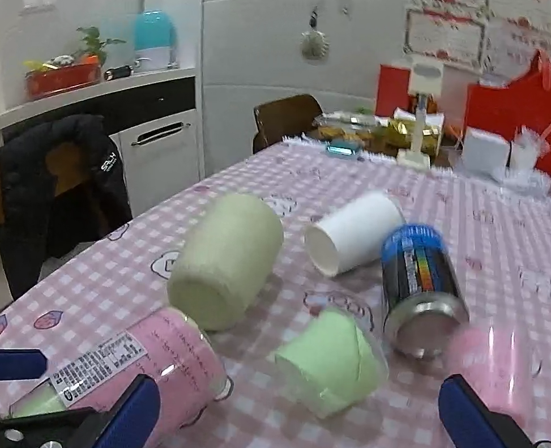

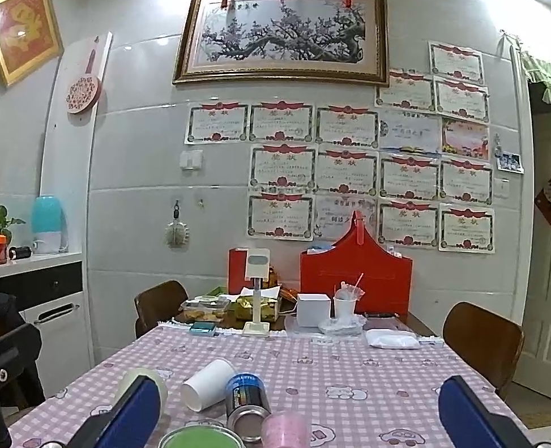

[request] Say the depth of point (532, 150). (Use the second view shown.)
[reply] Approximately 1.328 m.
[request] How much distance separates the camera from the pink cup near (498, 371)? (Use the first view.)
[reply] Approximately 0.165 m.
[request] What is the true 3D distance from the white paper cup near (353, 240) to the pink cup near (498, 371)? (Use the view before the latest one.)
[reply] Roughly 0.180 m.
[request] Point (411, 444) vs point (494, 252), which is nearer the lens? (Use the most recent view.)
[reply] Point (411, 444) is closer to the camera.
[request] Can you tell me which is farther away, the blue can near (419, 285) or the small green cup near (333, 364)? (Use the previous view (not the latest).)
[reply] The blue can is the farther one.
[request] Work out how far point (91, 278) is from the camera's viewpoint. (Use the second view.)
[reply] Roughly 1.572 m from the viewpoint.
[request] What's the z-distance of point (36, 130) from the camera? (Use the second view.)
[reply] 1.518 m.
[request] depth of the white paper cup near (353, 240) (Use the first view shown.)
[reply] 0.319 m, roughly.
